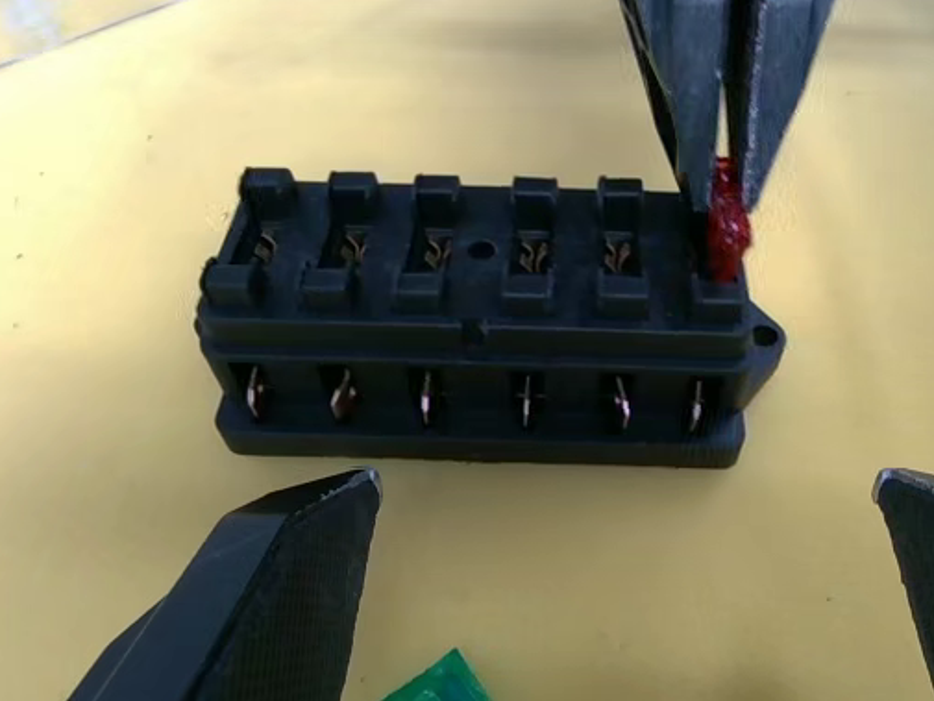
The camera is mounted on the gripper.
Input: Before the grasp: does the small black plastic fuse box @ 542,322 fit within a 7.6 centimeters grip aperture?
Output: Yes.
